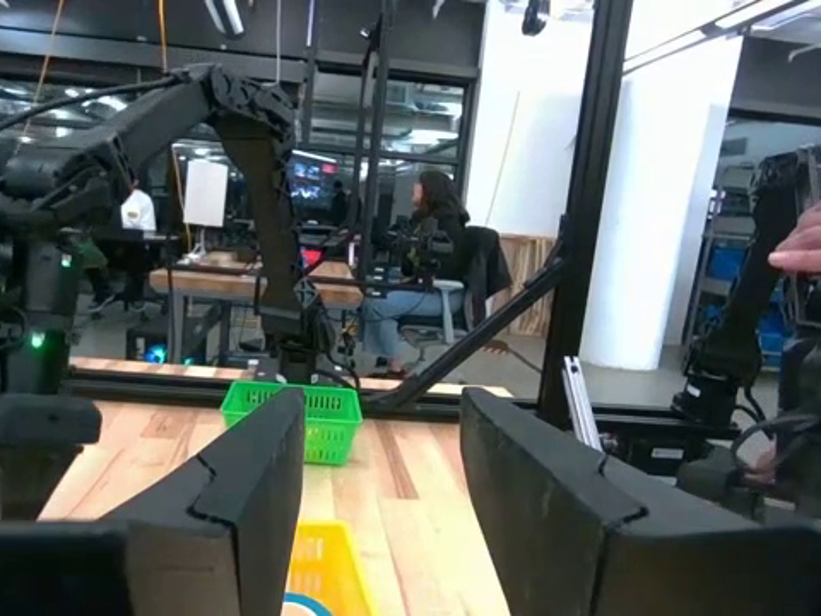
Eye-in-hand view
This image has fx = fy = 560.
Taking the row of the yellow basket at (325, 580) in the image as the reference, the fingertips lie above it.
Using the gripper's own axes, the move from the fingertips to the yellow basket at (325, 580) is 18 millimeters left, 252 millimeters down and 203 millimeters forward.
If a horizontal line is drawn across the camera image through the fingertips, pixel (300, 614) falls below it.
